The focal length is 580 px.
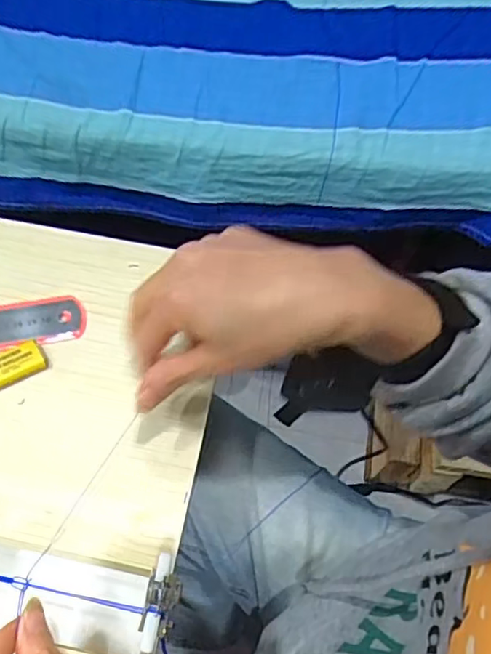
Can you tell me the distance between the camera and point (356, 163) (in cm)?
63.3

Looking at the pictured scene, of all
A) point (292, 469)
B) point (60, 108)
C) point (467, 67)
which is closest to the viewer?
point (292, 469)

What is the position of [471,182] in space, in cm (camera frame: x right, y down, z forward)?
(19.6, -11.4, 64.1)

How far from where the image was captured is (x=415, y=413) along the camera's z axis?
0.39 m

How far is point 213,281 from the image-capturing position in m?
0.30

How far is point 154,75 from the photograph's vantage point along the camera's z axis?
644 millimetres

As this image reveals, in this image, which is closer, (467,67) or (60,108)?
(60,108)

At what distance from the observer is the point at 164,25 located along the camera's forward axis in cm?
67.8

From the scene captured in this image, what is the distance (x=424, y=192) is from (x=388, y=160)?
4.9 centimetres

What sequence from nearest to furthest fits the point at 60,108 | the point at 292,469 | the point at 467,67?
1. the point at 292,469
2. the point at 60,108
3. the point at 467,67

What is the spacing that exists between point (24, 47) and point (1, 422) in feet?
1.41

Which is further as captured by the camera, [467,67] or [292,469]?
[467,67]

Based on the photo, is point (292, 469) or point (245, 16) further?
point (245, 16)

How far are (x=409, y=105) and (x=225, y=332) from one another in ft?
1.40

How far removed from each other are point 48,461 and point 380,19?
57.9cm

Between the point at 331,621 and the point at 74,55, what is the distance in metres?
0.58

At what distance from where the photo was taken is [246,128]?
632 millimetres

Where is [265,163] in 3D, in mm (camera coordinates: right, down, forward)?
(10, -139, 631)

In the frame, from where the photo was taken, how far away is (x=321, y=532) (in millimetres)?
497

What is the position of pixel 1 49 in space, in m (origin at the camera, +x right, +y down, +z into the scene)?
(-0.246, -0.257, 0.632)

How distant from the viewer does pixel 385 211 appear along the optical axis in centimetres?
66.4

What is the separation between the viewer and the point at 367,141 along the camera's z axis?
25.14 inches

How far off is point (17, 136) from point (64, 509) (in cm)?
42.3
